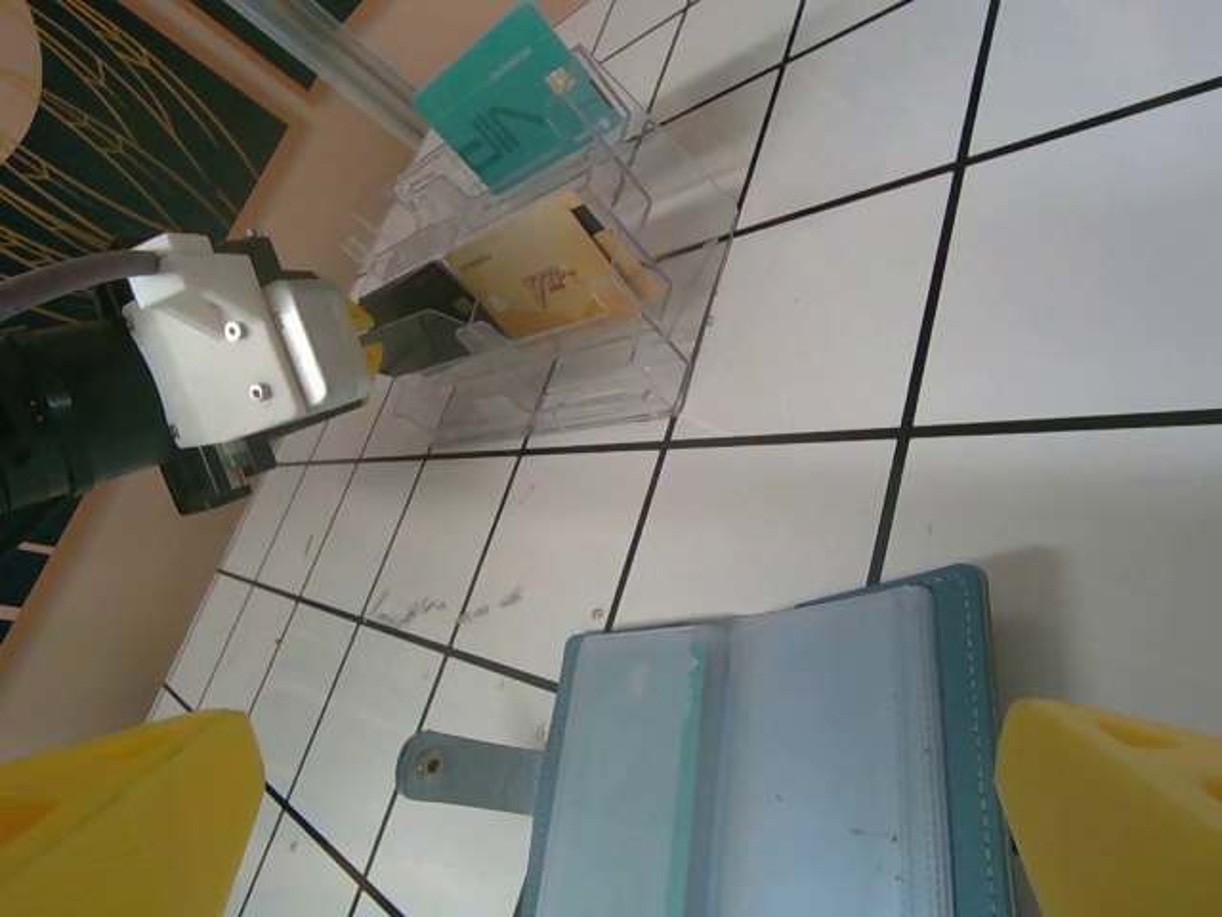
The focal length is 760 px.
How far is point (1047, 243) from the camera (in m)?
0.215
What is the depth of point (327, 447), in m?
0.579
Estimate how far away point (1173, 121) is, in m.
0.203
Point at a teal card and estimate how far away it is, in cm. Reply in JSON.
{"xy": [512, 92], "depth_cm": 29.3}
